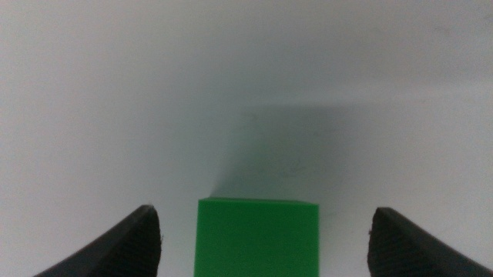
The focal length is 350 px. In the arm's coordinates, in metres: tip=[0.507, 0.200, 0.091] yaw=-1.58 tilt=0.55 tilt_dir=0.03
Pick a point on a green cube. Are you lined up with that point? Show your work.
Green cube: at (257, 234)
Spot straight below the gripper: (264, 226)
Gap right in the picture ≈ -0.003 m
Gap up in the picture ≈ -0.003 m
Picture right, in the arm's axes = (cos(yaw), sin(yaw)) = (cos(-1.58), sin(-1.58)) = (-0.009, -1.000)
Picture up, in the arm's axes = (-sin(yaw), cos(yaw)) = (1.000, -0.009)
Move = gap right × picture right + gap up × picture up = -0.003 × (-0.009, -1.000) + (-0.003) × (1.000, -0.009) = (-0.003, 0.003) m
New position = tip + move = (0.507, 0.200) + (-0.003, 0.003) = (0.504, 0.203) m
Distance to move = √((-0.003)² + 0.003²) = 0.004 m
Lined up (within 0.02 m)? 0.004 < 0.02, so yes
